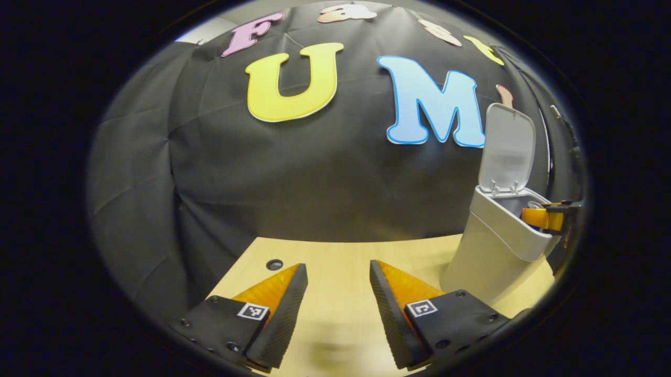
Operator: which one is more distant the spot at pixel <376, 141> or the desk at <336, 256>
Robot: the desk at <336, 256>
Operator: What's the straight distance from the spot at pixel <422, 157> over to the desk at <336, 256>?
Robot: 0.434 m
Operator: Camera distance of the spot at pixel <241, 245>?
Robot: 0.626 m
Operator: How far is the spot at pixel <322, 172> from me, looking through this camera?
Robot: 0.477 m
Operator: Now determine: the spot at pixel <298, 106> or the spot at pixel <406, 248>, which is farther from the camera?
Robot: the spot at pixel <406, 248>
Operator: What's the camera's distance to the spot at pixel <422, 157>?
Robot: 0.421 m
